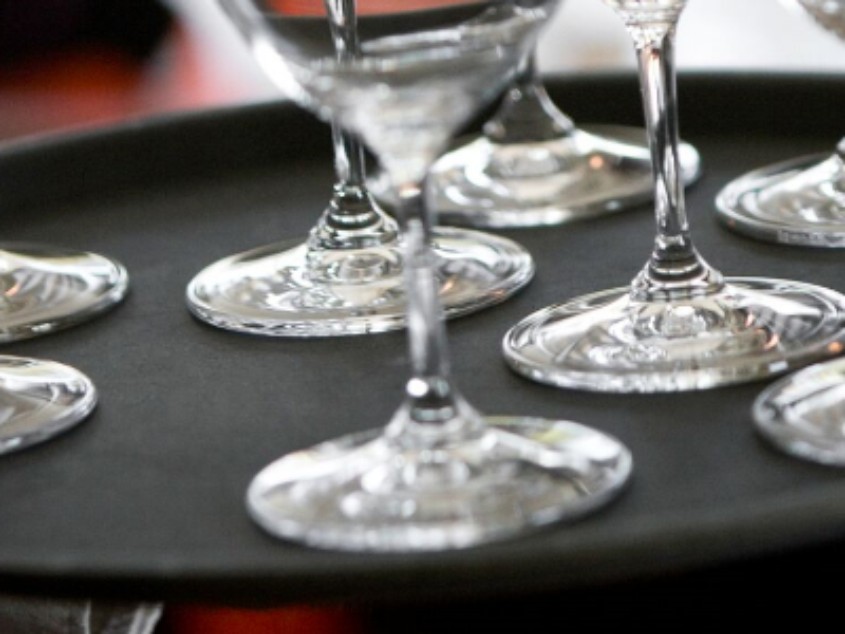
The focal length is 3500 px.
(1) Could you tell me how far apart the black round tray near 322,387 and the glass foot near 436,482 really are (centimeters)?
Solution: 8.7
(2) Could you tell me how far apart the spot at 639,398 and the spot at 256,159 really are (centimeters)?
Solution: 27.0
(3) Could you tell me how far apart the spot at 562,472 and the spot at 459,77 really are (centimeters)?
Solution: 7.6
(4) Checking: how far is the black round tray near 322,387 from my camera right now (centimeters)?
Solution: 72.7
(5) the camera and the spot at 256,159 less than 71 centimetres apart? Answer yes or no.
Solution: No.
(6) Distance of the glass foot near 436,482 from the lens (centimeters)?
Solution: 64.5
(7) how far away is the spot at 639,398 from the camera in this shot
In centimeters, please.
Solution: 69.8
